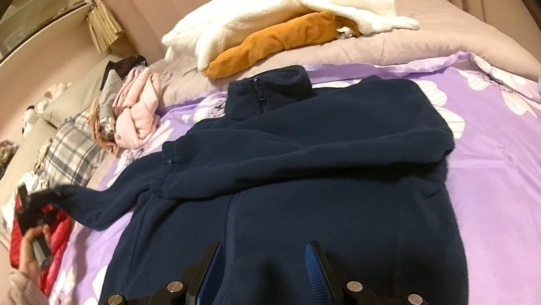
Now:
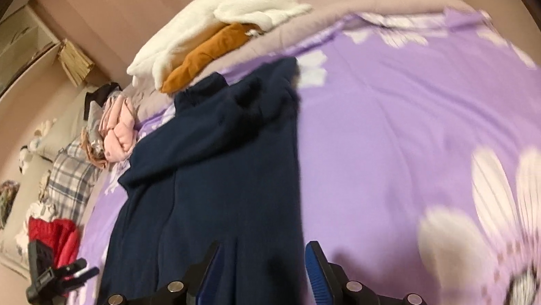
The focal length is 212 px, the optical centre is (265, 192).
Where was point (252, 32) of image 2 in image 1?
[345, 30]
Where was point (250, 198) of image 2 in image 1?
out of view
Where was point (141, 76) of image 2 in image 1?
[179, 49]
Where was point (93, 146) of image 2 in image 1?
[102, 124]
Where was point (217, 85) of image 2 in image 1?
[303, 84]
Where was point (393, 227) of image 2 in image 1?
out of view
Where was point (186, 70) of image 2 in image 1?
[246, 53]
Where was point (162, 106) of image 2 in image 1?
[199, 93]
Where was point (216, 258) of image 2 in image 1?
on the gripper
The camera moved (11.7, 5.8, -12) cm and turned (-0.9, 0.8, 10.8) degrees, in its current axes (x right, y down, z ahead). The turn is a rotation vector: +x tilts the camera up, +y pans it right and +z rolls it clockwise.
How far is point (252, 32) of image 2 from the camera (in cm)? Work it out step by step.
Same point in image 1: (345, 30)
Lens distortion: too large to triangulate
Depth by eye ≈ 40.5 cm
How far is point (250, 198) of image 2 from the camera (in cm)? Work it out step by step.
Same point in image 1: out of view, so can't triangulate
Depth by eye ≈ 21.7 cm
